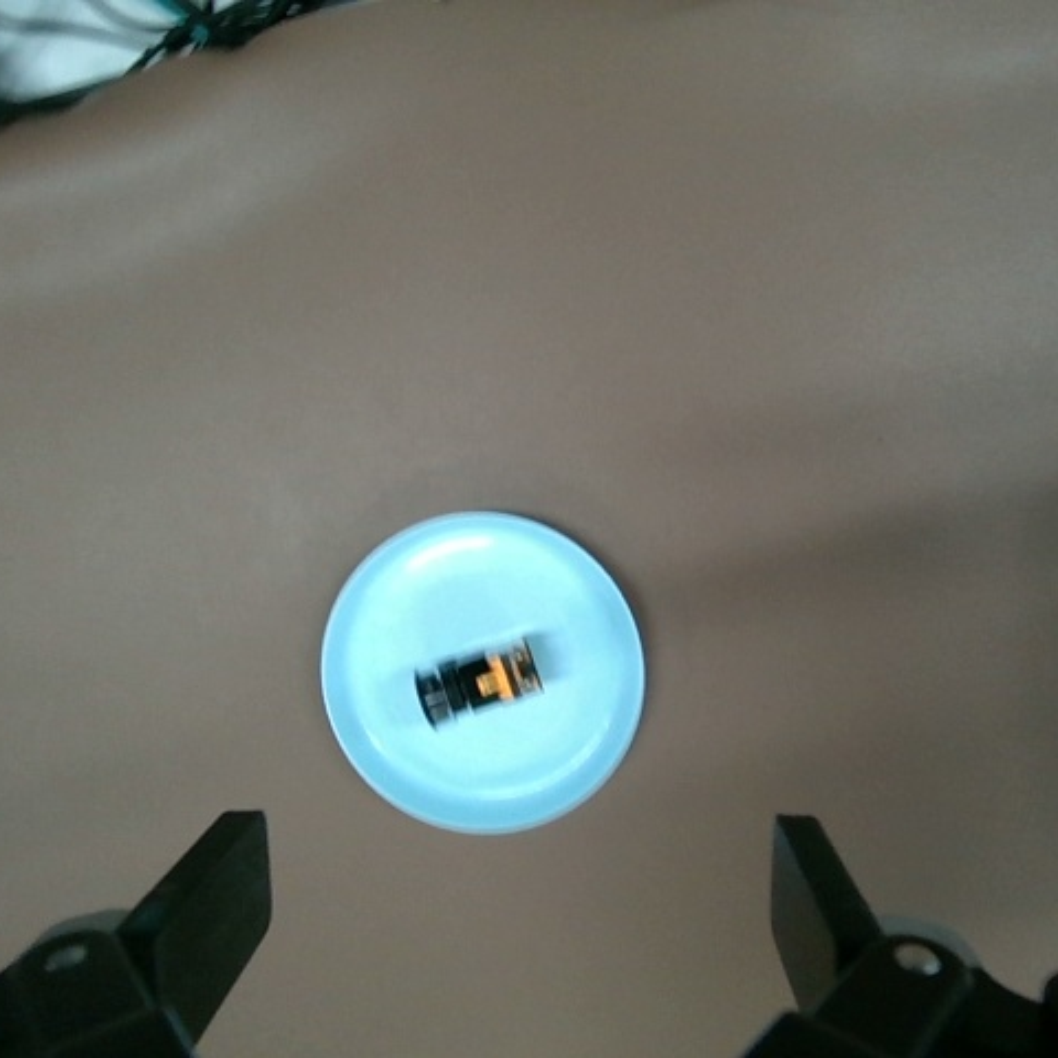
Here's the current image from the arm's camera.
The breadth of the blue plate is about 185 mm.
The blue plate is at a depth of 495 mm.
